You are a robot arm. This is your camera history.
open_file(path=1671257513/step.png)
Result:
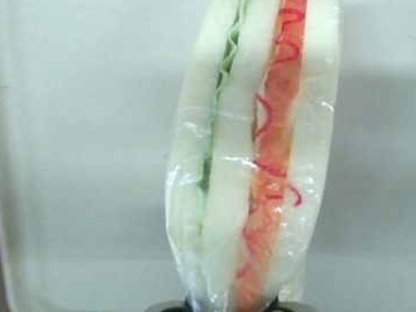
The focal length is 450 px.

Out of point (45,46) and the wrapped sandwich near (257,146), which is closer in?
The wrapped sandwich near (257,146)
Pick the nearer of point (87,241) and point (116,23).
Point (116,23)
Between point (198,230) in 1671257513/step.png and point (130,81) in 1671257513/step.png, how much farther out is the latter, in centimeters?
Approx. 11.8 cm
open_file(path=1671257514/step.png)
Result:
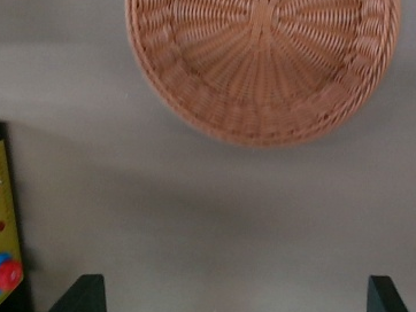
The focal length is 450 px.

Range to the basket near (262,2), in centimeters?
Approx. 50.4 cm
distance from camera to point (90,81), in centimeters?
Approx. 60.1 cm
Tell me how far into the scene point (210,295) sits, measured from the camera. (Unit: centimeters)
Approx. 69.7 cm
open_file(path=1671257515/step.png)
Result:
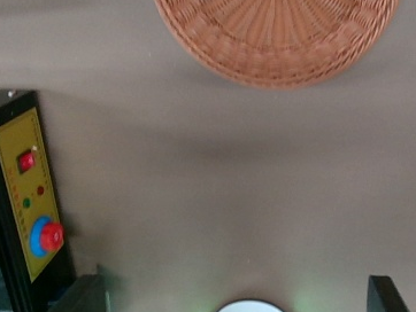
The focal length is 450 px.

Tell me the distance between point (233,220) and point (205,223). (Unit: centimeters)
Approx. 4.6 cm
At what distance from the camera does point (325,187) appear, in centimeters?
Approx. 64.7 cm
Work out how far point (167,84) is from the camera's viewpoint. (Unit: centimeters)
Approx. 62.9 cm
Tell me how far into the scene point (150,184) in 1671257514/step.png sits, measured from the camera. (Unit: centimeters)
Approx. 64.2 cm
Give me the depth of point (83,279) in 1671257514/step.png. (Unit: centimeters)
Approx. 15.2 cm
